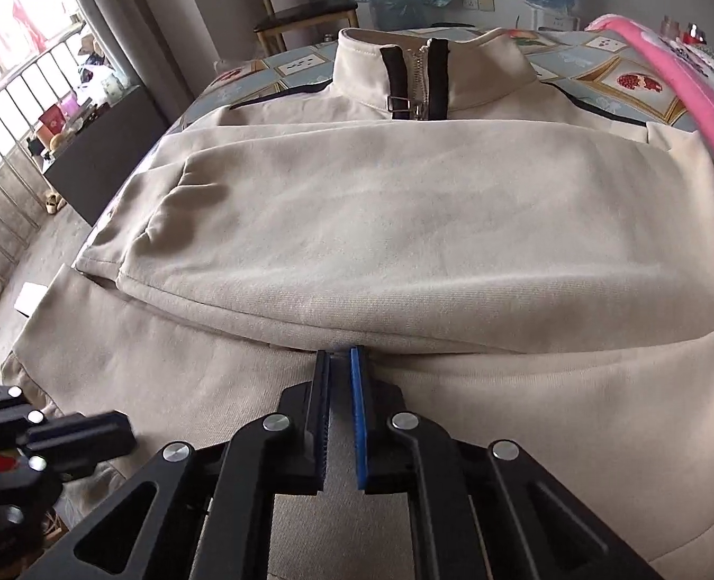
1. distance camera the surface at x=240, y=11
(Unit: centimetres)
Maybe 112.6 centimetres.
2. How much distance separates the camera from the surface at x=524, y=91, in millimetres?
It's 204 millimetres away.
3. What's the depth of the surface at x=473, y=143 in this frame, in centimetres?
17.3 centimetres, roughly.
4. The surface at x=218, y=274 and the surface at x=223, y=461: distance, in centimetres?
Somewhere around 11.1 centimetres.
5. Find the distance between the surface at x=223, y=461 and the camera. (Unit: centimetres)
Roughly 6.1 centimetres.
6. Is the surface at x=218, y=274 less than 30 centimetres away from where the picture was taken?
Yes.
